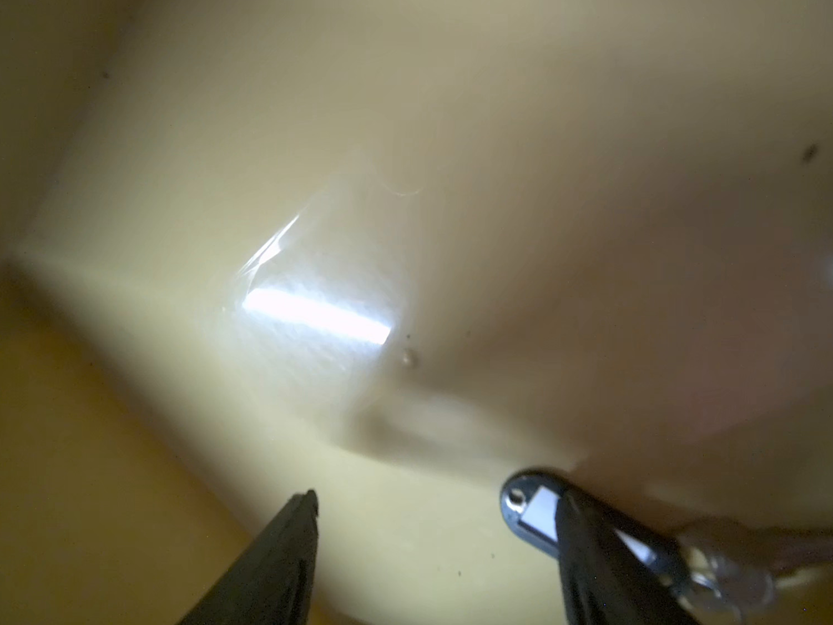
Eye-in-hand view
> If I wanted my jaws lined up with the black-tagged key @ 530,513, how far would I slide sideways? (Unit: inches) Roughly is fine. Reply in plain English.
Roughly 1 in to the right for the black-tagged key @ 530,513.
